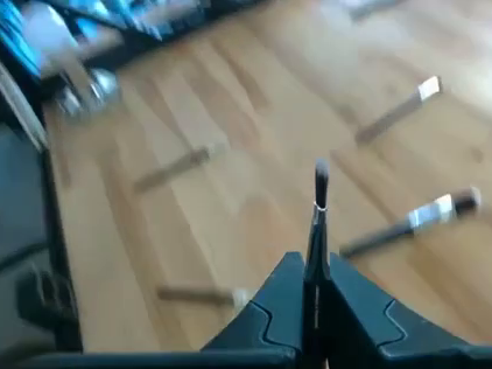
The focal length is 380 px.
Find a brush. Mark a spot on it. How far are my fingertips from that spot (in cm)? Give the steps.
Where the fingertips would meet: pixel (318, 272), depth: about 10.9 cm
Brush: pixel (450, 206), depth: about 37.5 cm
Ahead = object depth - fingertip depth = 37.5 - 10.9 = 26.6 cm
Right of the fingertips: about 15.7 cm
Down from the fingertips: about -2.0 cm
Distance = sqrt(ahead^2 + right^2 + down^2) = sqrt(26.6^2 + 15.7^2 + (-2.0)^2) = 31.0 cm
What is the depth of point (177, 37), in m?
0.685
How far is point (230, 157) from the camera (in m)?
0.481
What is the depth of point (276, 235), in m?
0.398
